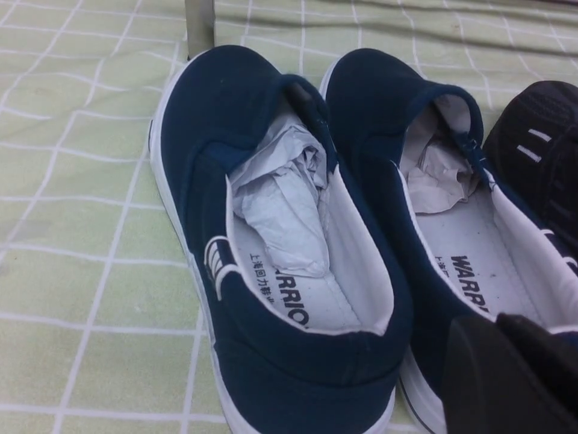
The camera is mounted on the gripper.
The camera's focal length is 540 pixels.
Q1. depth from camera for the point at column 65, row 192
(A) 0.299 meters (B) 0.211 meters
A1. A

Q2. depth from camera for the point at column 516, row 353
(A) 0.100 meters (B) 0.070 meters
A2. A

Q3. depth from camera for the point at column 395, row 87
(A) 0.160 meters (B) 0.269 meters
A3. B

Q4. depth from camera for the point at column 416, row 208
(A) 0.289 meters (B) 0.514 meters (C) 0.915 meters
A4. A

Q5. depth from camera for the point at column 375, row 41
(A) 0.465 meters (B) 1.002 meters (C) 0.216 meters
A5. A

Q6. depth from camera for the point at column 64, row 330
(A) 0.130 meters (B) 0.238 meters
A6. B

